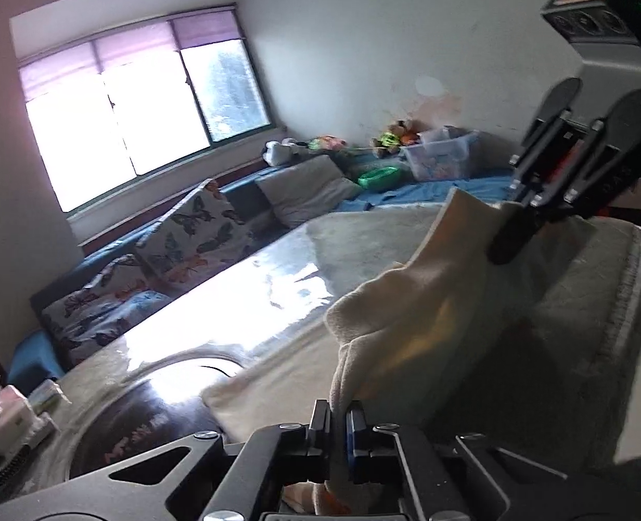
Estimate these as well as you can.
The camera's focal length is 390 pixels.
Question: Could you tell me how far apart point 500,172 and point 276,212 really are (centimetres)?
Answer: 139.6

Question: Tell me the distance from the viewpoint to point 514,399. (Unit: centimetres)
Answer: 23.6

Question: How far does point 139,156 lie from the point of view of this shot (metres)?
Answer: 2.762

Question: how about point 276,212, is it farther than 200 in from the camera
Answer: no

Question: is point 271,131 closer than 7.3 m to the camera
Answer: yes

